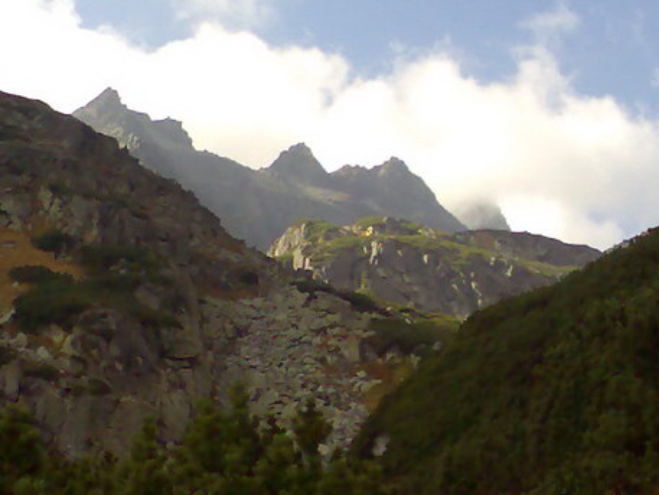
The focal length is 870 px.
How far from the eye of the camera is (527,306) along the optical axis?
22704 millimetres

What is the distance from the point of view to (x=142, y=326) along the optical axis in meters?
38.7

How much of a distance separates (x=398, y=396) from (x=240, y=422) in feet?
54.8

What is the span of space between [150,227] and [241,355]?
10.7m

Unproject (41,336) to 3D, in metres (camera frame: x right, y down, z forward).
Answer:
(-12.22, 3.79, 35.51)

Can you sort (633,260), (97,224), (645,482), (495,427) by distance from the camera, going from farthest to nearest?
1. (97,224)
2. (633,260)
3. (495,427)
4. (645,482)

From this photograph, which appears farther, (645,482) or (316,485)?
(645,482)

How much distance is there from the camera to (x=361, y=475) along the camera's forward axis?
5687mm

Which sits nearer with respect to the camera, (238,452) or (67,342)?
(238,452)

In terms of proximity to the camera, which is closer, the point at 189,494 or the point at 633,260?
the point at 189,494

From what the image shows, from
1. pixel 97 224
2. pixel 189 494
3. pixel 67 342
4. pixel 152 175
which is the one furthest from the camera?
pixel 152 175

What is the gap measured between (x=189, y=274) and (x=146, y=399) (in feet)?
53.0

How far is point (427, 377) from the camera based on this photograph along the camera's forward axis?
22071 mm

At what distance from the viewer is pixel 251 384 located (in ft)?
135

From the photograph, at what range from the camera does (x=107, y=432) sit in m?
32.4

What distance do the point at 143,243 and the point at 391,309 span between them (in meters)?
18.0

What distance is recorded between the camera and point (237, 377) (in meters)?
41.6

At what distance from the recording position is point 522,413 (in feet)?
52.8

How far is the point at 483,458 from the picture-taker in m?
15.5

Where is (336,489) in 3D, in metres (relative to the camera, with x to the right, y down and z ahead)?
(0.04, 1.56, 5.52)

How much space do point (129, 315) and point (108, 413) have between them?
253 inches

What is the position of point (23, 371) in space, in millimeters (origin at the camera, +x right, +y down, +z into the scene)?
(-11760, 4775, 32162)

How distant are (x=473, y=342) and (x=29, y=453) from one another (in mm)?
17710
